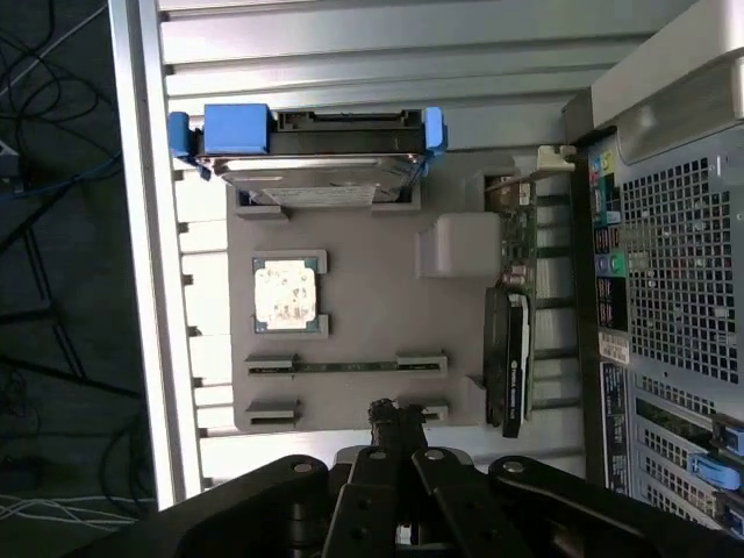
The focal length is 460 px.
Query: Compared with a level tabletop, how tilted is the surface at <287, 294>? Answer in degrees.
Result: 3
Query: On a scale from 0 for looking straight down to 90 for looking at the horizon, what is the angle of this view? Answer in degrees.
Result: 1
